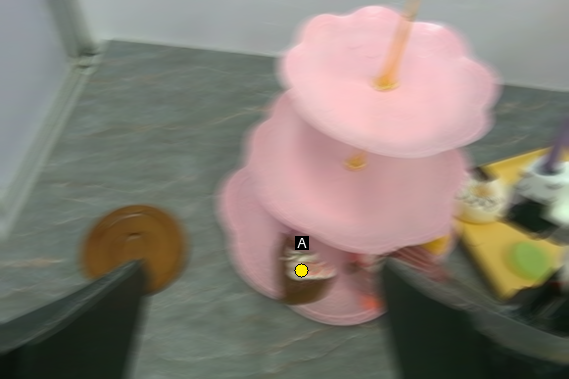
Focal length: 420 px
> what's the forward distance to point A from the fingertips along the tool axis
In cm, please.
13.7
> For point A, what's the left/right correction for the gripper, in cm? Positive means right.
3.5
